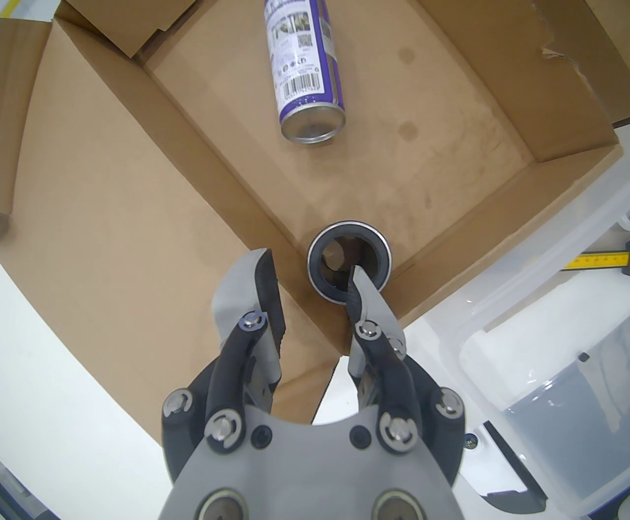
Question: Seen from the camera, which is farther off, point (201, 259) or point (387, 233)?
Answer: Point (387, 233).

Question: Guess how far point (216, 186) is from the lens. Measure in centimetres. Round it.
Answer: Approx. 17 centimetres.

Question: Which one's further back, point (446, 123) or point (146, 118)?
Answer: Point (446, 123).

